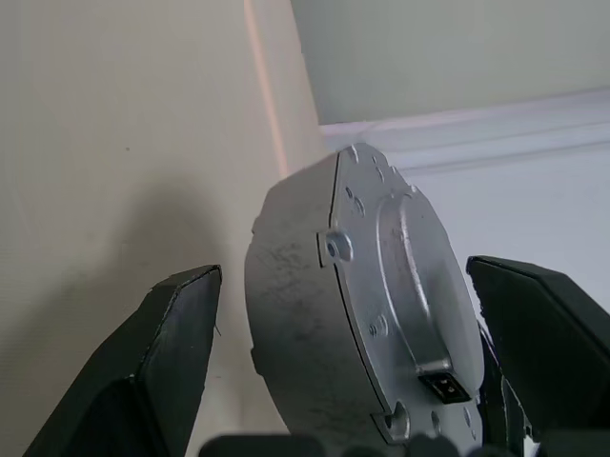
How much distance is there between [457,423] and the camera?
0.321 ft

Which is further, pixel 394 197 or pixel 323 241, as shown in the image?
pixel 394 197

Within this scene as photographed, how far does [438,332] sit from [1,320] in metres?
0.101

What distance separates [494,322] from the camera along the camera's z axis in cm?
9.3

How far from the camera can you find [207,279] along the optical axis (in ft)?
0.312

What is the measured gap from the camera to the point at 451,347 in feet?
0.295

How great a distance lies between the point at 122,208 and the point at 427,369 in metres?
0.110

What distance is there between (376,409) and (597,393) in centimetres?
3.8

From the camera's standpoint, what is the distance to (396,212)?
9.8 centimetres

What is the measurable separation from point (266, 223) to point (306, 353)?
3.3 cm

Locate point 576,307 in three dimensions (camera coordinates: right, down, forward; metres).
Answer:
(0.050, 0.014, 0.068)

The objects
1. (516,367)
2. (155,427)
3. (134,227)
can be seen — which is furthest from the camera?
(134,227)

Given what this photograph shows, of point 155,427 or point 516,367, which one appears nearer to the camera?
point 155,427

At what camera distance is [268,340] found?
3.26 inches

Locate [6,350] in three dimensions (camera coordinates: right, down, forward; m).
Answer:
(-0.069, 0.028, 0.085)

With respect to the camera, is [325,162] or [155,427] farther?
[325,162]

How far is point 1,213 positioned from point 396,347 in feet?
0.320

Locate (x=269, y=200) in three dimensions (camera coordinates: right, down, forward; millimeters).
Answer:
(-10, -8, 102)

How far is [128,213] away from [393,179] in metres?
0.093

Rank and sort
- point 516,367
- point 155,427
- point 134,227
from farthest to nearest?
point 134,227, point 516,367, point 155,427

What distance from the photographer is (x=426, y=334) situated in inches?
3.39

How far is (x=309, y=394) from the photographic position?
0.079 meters

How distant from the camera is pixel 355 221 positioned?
87 mm
